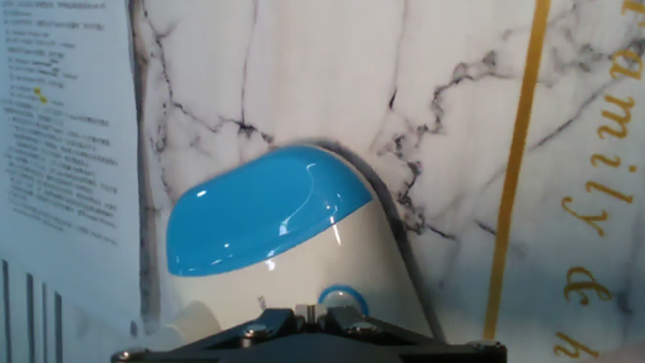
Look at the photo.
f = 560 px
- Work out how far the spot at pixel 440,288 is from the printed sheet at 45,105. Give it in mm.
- 323 millimetres
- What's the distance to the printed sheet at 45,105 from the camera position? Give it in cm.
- 42.0 centimetres
